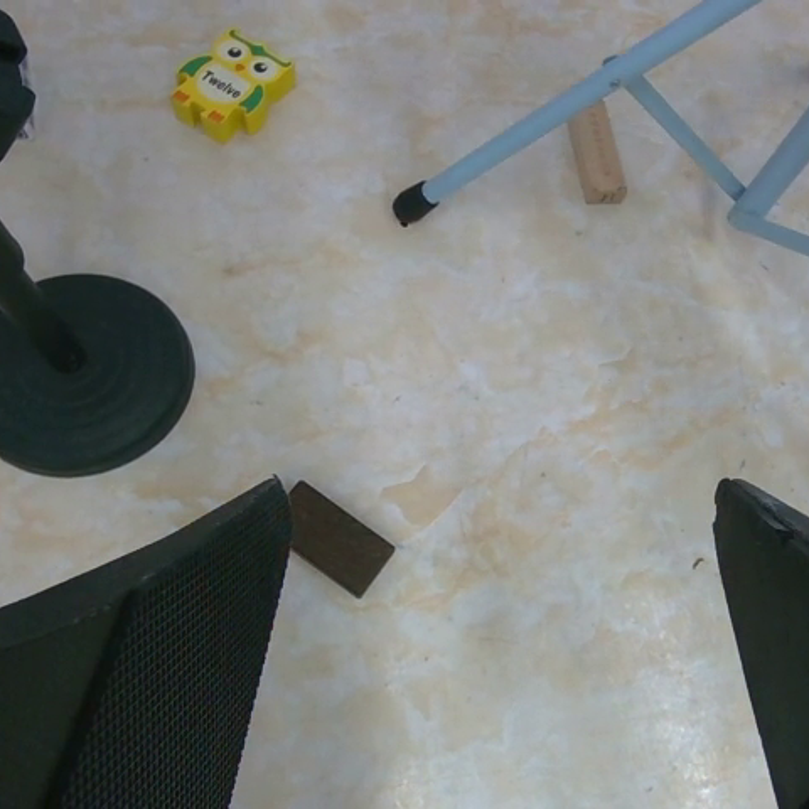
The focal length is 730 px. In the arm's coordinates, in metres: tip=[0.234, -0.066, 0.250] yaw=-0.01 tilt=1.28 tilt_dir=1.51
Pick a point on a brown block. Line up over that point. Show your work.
Brown block: pixel (339, 546)
Spot straight below the gripper: (420, 629)
Gap right in the picture ≈ -0.043 m
Gap up in the picture ≈ 0.038 m
Picture right, in the arm's axes = (cos(yaw), sin(yaw)) = (cos(-0.01), sin(-0.01)) = (1.000, -0.010)
Picture up, in the arm's axes = (-sin(yaw), cos(yaw)) = (0.010, 1.000)
Move = gap right × picture right + gap up × picture up = -0.043 × (1.000, -0.010) + 0.038 × (0.010, 1.000) = (-0.043, 0.038) m
Target = tip + move = (0.234, -0.066) + (-0.043, 0.038) = (0.191, -0.028) m
Length of the move = √((-0.043)² + 0.038²) = 0.057 m
Already lined up (within 0.02 m)? 0.057 ≥ 0.02, so no
